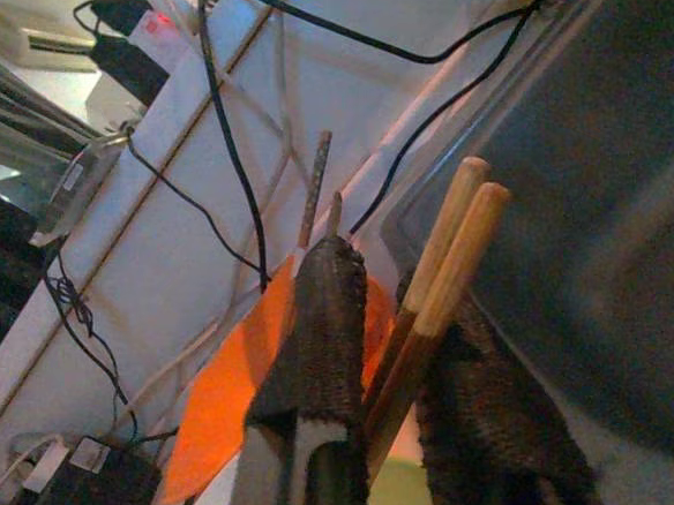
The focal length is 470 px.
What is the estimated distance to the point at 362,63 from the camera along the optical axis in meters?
0.430

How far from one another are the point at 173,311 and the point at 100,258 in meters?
0.092

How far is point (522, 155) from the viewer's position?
1.235 ft

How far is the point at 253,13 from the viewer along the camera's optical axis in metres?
0.403

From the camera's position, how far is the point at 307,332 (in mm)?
70

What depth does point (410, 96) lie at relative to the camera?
1.470ft

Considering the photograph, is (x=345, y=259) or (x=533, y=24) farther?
(x=533, y=24)

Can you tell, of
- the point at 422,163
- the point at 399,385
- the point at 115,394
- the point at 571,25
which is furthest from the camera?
the point at 115,394

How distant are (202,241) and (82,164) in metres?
0.128

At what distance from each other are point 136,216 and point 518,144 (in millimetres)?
364

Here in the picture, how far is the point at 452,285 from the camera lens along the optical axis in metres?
0.072

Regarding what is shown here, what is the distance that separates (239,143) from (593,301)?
33.4cm

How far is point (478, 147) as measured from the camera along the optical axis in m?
0.377

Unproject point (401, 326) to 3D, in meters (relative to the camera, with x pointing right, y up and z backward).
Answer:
(0.011, -0.013, -0.080)

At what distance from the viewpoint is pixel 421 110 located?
17.77 inches

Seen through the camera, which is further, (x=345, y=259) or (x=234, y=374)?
(x=234, y=374)

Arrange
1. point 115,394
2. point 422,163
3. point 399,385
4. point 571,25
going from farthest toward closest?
1. point 115,394
2. point 422,163
3. point 571,25
4. point 399,385

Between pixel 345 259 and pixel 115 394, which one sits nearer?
pixel 345 259

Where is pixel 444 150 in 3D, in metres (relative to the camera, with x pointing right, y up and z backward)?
(0.095, 0.089, -0.407)

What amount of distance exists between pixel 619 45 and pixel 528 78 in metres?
0.071

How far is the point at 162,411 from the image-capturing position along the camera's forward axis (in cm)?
55.0

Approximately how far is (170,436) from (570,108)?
0.529m

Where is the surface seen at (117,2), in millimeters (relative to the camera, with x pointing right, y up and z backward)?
(-211, 240, -448)
